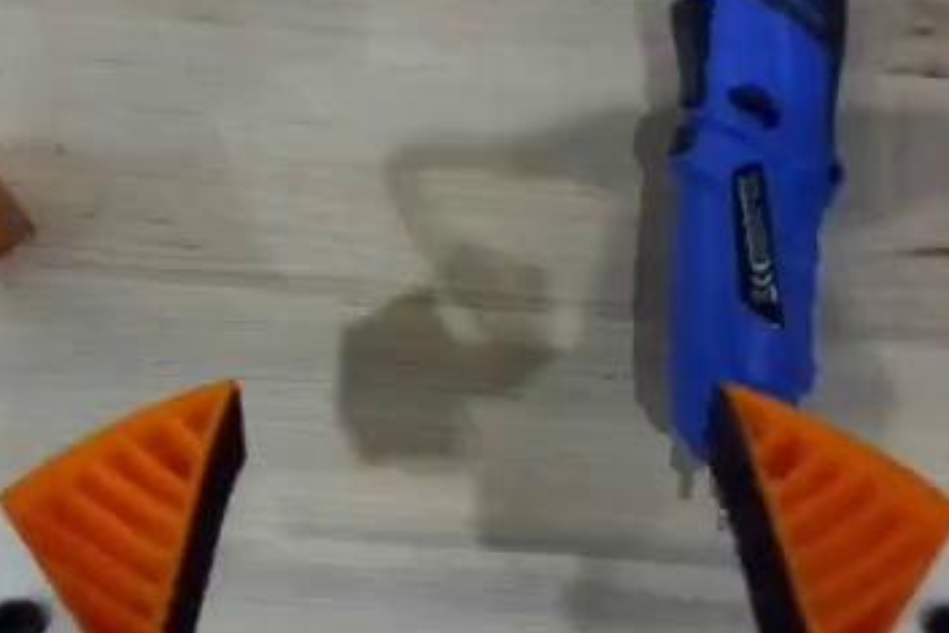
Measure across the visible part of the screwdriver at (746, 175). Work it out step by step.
Physical span: about 5.6 cm
Edge pixels: (664, 172), (839, 179)
Span in pixels = sqrt((839 - 664)^2 + (179 - 172)^2) = 175 px
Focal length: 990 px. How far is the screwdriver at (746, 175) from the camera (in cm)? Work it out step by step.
Depth = focal length * physical span / span in pixels = 990 * 5.6 / 175 = 31.7 cm
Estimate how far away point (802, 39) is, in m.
0.303
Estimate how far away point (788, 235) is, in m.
0.308
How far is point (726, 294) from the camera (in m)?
0.311
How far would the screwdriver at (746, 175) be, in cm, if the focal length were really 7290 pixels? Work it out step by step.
Depth = focal length * physical span / span in pixels = 7290 * 5.6 / 175 = 233.3 cm
